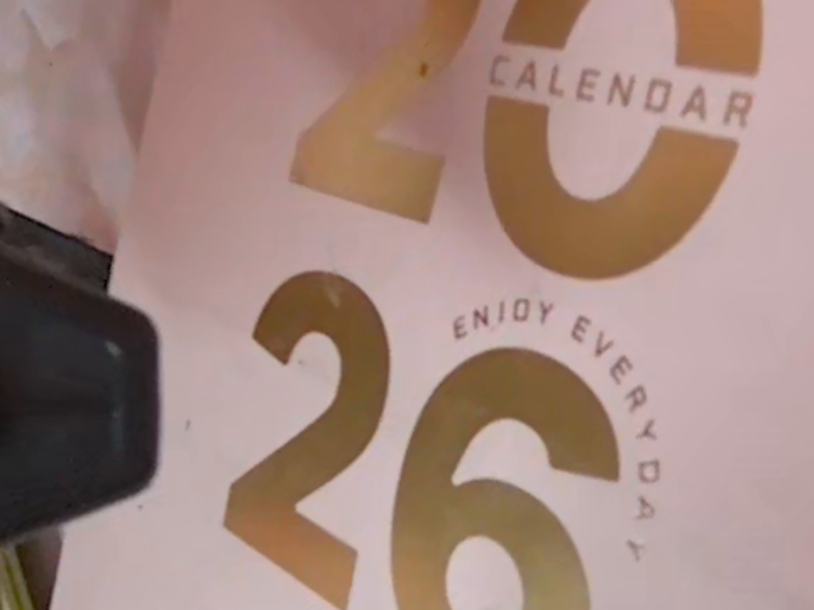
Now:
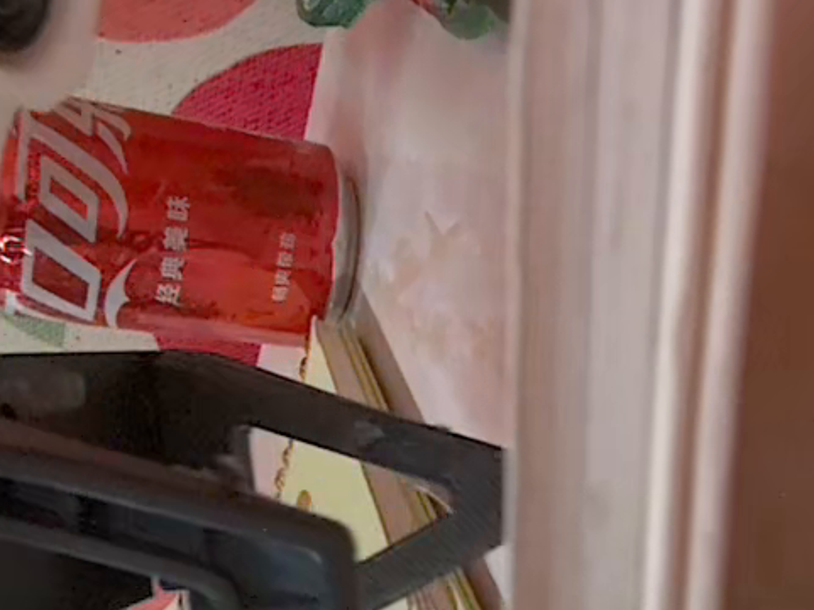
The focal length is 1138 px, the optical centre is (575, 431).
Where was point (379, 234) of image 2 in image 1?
out of view
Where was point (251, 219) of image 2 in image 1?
out of view
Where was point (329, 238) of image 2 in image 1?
out of view
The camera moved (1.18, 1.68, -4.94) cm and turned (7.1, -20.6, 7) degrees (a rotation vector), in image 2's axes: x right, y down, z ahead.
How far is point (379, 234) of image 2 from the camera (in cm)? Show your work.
In image 1: out of view, so can't triangulate
Estimated depth ≈ 36.2 cm
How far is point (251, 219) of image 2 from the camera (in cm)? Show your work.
In image 1: out of view, so can't triangulate
Estimated depth ≈ 35.2 cm
